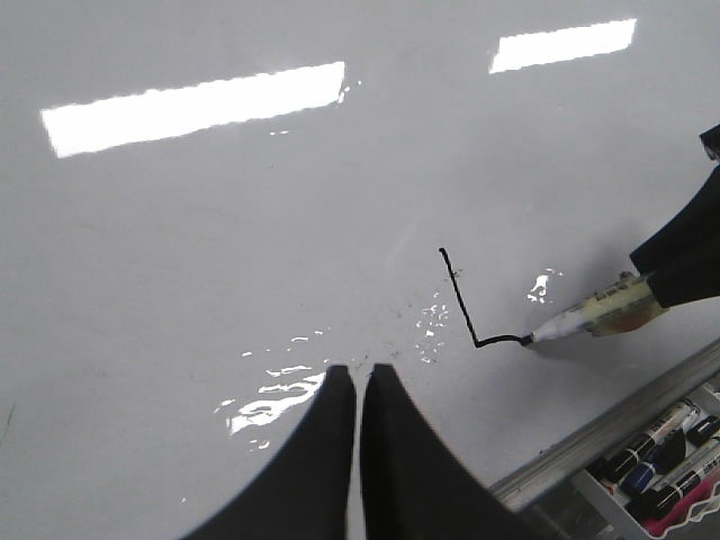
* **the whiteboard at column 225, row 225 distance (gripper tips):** 17cm.
